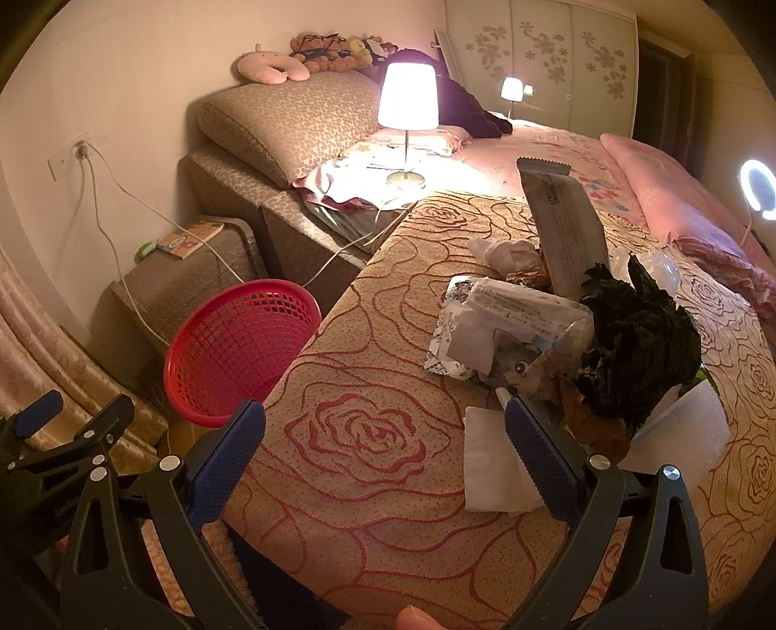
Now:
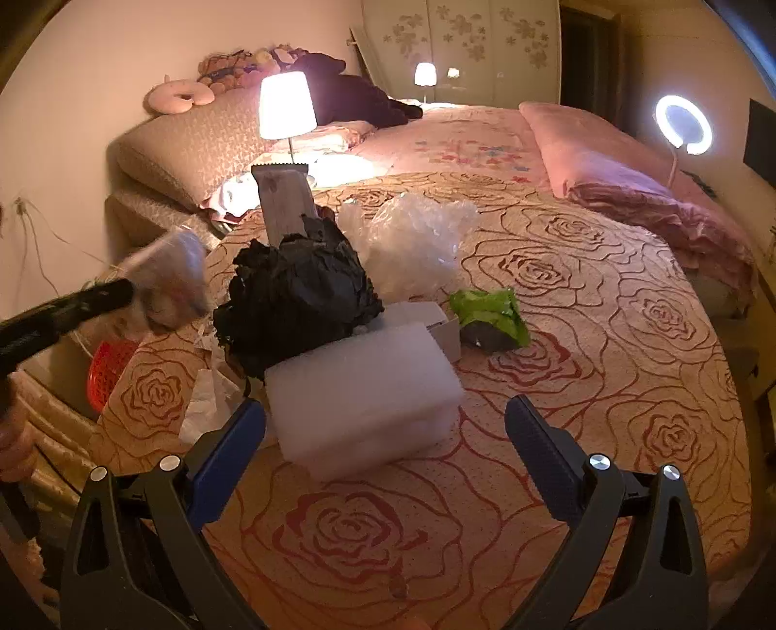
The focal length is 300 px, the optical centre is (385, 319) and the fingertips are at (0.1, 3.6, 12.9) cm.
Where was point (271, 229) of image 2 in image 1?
[555, 253]
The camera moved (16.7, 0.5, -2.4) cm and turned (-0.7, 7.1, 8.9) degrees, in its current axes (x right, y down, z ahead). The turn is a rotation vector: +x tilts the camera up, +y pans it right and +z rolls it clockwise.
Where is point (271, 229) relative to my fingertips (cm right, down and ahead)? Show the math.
Match in image 1: (555, 253)
Lens distortion: too large to triangulate
Estimated depth ≈ 20.2 cm
Right of the camera ≈ -8.4 cm
Down from the camera ≈ -6.6 cm
From the fingertips = (right, down, depth) − fingertips = (-8.4, -6.6, 20.2) − (0.1, 3.6, 12.9) = (-8.5, -10.2, 7.3) cm
If I closed now, would that point be between the fingertips? no
